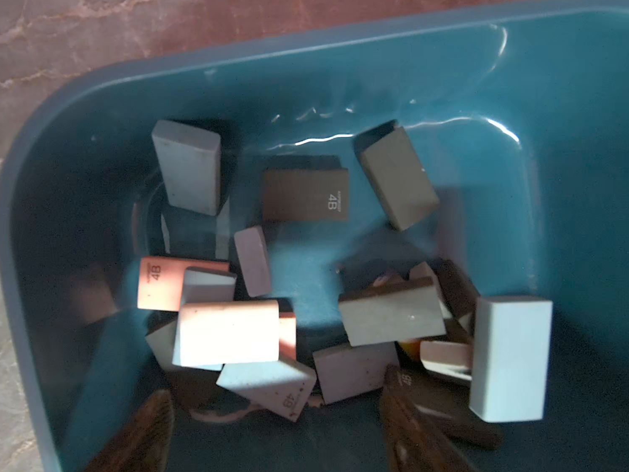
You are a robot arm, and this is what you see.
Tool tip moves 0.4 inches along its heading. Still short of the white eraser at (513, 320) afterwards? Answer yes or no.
Yes.
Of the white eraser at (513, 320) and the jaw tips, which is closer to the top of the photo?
The white eraser at (513, 320).
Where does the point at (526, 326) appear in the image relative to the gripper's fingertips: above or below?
Above.
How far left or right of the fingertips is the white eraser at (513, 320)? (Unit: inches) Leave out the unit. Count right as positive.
3.5
